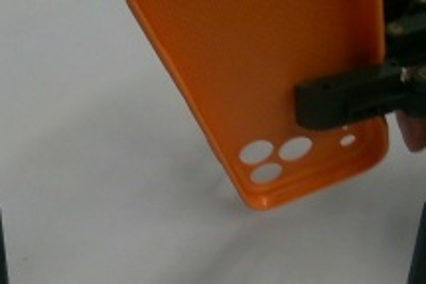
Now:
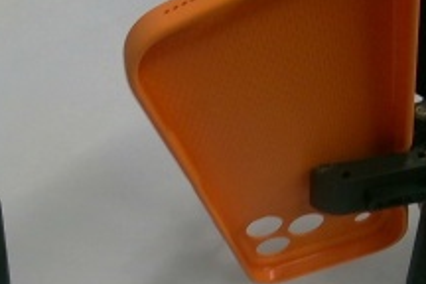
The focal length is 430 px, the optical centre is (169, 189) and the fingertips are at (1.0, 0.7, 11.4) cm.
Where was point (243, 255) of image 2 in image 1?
[239, 182]
